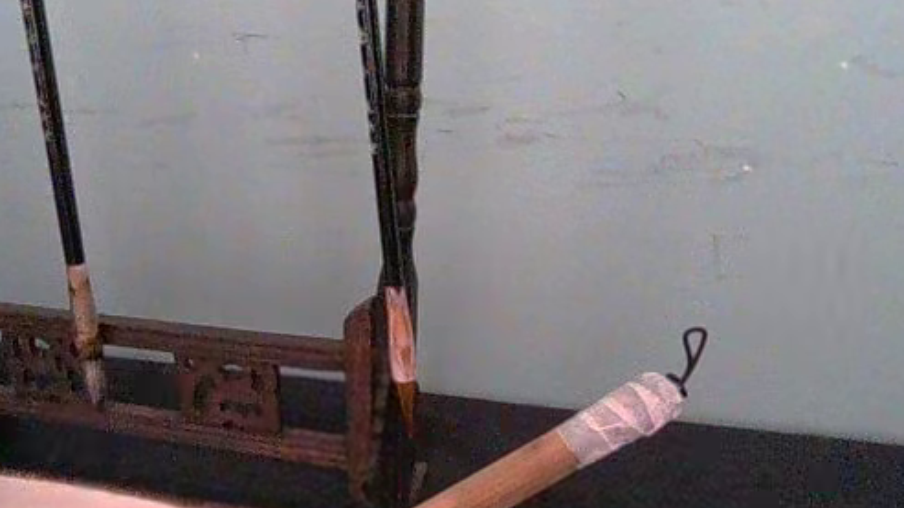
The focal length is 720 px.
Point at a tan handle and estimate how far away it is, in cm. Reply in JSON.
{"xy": [648, 402], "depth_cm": 19.6}
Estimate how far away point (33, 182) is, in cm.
49.5
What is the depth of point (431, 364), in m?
0.472
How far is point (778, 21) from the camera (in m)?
0.353
